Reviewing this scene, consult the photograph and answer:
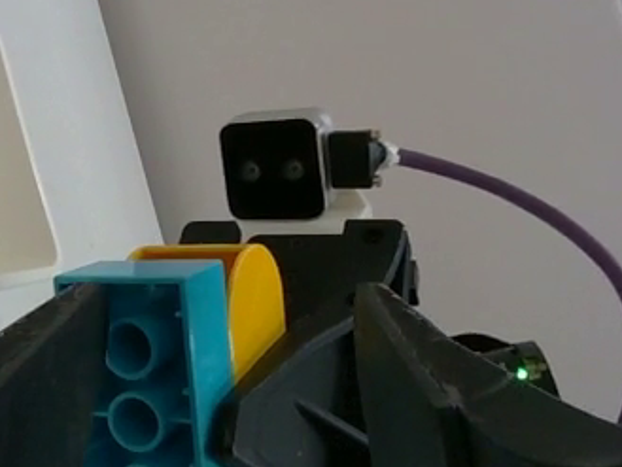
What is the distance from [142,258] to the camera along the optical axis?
182 millimetres

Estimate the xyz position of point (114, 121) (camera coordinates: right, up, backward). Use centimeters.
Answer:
(-20.9, 11.8, -77.0)

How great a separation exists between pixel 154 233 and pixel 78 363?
67.7cm

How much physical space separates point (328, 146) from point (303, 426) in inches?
5.23

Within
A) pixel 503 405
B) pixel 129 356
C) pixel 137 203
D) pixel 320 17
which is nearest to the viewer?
pixel 503 405

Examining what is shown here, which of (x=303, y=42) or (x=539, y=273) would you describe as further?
(x=303, y=42)

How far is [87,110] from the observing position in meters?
0.71

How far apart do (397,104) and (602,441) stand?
0.77m

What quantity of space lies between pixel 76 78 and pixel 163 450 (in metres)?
0.62

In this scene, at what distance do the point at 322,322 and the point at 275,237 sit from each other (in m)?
0.07

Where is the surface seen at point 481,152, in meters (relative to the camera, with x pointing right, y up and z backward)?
(0.181, 0.088, -0.804)

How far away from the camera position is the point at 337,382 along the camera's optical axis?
207 mm

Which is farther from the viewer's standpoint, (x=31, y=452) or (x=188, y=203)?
(x=188, y=203)

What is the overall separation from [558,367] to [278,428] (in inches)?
26.37

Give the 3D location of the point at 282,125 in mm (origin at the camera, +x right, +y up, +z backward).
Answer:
(-11, 42, -285)

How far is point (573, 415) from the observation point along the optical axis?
8.5cm

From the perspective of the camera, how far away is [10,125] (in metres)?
0.38

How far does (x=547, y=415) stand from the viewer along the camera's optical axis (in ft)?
0.27

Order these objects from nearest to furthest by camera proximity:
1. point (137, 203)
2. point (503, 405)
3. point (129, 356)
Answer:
point (503, 405) < point (129, 356) < point (137, 203)

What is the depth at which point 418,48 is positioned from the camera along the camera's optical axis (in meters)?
0.82

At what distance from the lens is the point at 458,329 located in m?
0.80

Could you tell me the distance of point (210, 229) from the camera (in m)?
0.27

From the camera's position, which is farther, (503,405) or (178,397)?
(178,397)
